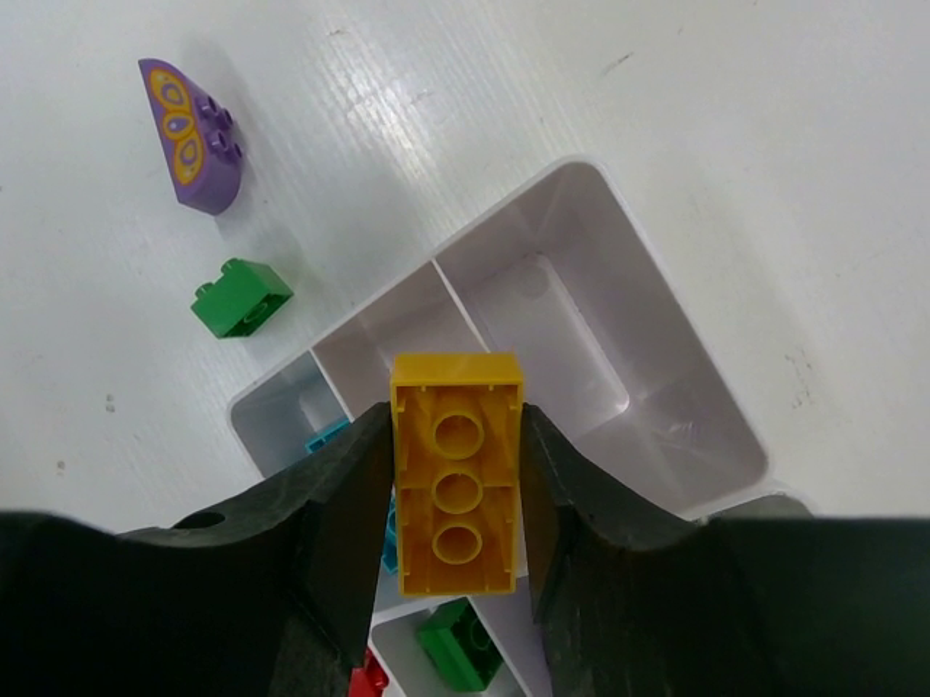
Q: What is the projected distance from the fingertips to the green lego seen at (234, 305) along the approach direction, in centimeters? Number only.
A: 8.8
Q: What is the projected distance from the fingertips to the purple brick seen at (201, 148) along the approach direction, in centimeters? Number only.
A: 13.8
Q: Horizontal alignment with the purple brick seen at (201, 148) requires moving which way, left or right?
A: left
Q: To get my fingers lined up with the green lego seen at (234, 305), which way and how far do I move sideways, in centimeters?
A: left: 9.9
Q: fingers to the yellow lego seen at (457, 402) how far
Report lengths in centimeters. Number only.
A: 1.3
